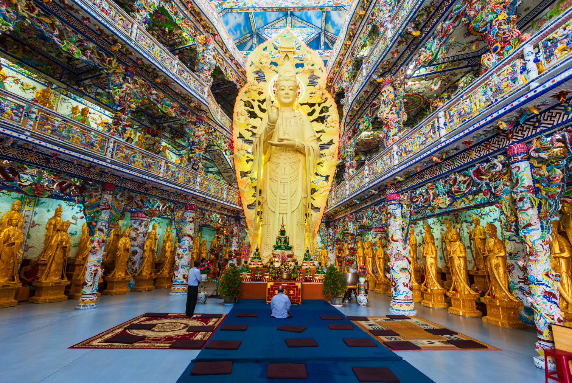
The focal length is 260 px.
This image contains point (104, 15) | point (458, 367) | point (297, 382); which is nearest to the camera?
point (297, 382)

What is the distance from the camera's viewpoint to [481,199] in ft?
23.6

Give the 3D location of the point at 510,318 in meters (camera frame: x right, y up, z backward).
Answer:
(5.36, -3.02, -6.19)

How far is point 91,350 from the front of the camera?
4.08 m

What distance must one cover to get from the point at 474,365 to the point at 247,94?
11788mm

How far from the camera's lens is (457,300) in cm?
757

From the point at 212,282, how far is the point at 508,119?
14.3 m

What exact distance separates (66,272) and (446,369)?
470 inches

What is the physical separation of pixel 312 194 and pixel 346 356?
8.06 m

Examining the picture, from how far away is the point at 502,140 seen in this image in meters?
4.54

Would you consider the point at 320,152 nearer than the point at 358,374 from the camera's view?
No

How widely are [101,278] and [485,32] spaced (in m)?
14.1

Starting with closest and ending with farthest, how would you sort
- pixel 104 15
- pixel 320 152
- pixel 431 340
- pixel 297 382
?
pixel 297 382 → pixel 431 340 → pixel 104 15 → pixel 320 152

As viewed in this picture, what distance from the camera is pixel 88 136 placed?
6492 mm

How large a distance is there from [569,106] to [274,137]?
7.73m

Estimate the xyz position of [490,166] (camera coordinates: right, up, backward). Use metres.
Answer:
(3.73, 0.46, -4.74)

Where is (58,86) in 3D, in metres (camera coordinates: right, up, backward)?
(-8.27, 3.82, -9.44)

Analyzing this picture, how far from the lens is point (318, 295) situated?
27.5 ft

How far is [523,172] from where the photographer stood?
4.16 metres

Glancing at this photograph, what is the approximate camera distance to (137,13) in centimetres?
815

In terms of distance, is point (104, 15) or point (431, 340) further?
point (104, 15)

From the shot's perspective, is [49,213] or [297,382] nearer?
[297,382]

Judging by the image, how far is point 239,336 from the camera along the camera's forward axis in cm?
475
